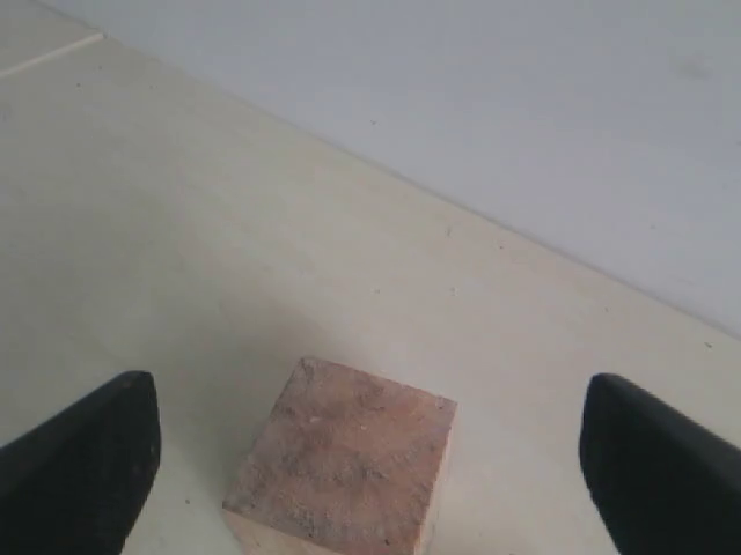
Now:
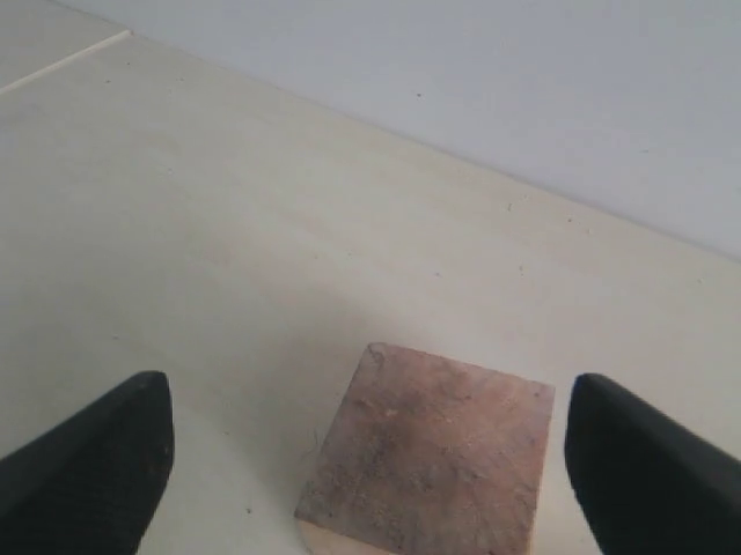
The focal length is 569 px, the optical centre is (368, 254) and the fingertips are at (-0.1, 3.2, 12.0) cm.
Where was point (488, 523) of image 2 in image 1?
[387, 516]
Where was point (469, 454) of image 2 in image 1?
[378, 458]
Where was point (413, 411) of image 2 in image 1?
[334, 418]
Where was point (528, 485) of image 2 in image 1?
[424, 485]
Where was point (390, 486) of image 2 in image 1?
[307, 483]
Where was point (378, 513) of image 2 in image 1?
[295, 506]
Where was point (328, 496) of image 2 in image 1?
[253, 490]
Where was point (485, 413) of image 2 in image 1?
[395, 422]
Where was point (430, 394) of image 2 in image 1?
[350, 405]
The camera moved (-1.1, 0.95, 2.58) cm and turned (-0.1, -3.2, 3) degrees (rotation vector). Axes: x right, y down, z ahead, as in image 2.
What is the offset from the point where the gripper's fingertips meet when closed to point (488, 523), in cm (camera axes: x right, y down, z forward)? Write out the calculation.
Match in image 1: (387, 516)
Lens distortion: small
Without the rotation = (387, 516) rotated by (0.1, 3.2, -3) degrees = (433, 514)
Parallax in x = 433 - 488 = -55 px
Pixels from centre = 433 - 368 = 65 px
Depth = (focal length * move right - pixels from centre * move ahead) / parallax = (569 * (-1.1) - 65 * 2.58) / (-55) = (-625.9 - 167.7) / (-55) = -793.6 / (-55) = 14.4 cm
Right of the camera = (x - centre x) * depth / focal length = (488 - 368) * 14.4 / 569 = 3.0 cm
Down from the camera = (y - centre y) * depth / focal length = (523 - 254) * 14.4 / 569 = 6.8 cm
Offset = (right, down, depth) - fingertips = (3.0, 6.8, 14.4) - (-0.1, 3.2, 12.0) = (3.1, 3.6, 2.4) cm
Between the fingers? no
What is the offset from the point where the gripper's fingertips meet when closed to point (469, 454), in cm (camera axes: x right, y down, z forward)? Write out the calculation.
Match in image 1: (378, 458)
Lens distortion: small
Without the rotation = (378, 458) rotated by (0.1, 3.2, -3) degrees = (421, 456)
Parallax in x = 421 - 469 = -48 px
Pixels from centre = 421 - 368 = 53 px
Depth = (focal length * move right - pixels from centre * move ahead) / parallax = (569 * (-1.1) - 53 * 2.58) / (-48) = (-625.9 - 136.74) / (-48) = -762.64 / (-48) = 15.9 cm
Right of the camera = (x - centre x) * depth / focal length = (469 - 368) * 15.9 / 569 = 2.8 cm
Down from the camera = (y - centre y) * depth / focal length = (454 - 254) * 15.9 / 569 = 5.6 cm
Offset = (right, down, depth) - fingertips = (2.8, 5.6, 15.9) - (-0.1, 3.2, 12.0) = (2.9, 2.4, 3.9) cm
Between the fingers? no
